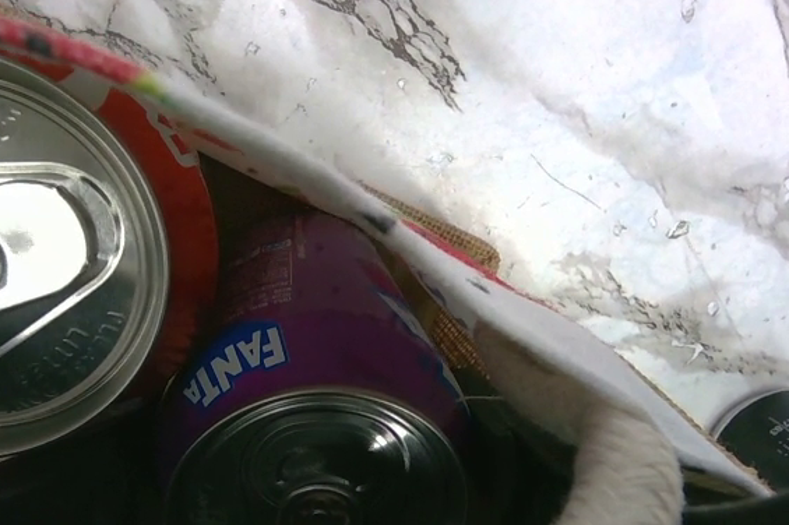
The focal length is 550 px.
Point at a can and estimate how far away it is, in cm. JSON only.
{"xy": [312, 426], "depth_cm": 8.6}
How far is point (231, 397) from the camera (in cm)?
8.8
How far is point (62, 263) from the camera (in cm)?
8.6
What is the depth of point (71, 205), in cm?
8.6
